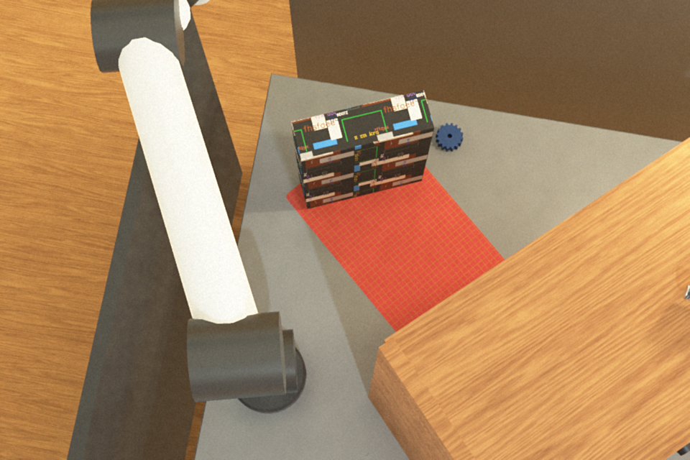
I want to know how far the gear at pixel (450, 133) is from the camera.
1.9 m.
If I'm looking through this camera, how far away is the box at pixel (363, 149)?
1.6 m.
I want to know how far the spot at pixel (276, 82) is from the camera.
1.9 m.
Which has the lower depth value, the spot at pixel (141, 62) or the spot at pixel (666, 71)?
The spot at pixel (141, 62).
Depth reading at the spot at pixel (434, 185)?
1.9 m.
